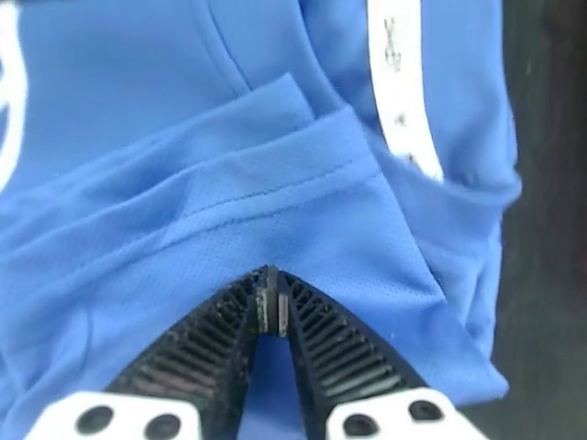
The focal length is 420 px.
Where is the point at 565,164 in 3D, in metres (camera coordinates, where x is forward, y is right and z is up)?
(0.125, 0.083, 0.015)

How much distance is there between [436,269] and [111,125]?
0.346ft

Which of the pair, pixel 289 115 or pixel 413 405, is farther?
pixel 289 115

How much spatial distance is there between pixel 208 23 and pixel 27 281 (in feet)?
0.306

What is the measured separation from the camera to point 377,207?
0.401 feet

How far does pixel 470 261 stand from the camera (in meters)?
0.124

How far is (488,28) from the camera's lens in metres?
0.116

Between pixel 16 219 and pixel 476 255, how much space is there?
137mm

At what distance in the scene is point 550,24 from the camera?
118mm

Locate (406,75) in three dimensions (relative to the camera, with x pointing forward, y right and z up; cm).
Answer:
(12.0, 3.4, 4.0)

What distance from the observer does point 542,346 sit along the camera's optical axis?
0.137 m

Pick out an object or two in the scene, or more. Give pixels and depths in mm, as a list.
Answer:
- white strip [399, 92]: 121 mm

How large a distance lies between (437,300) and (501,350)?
1.39 inches

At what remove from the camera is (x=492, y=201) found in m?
0.121

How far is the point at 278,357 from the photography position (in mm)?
126

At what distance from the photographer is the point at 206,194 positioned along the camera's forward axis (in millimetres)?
122

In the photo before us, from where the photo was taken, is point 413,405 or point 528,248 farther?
point 528,248
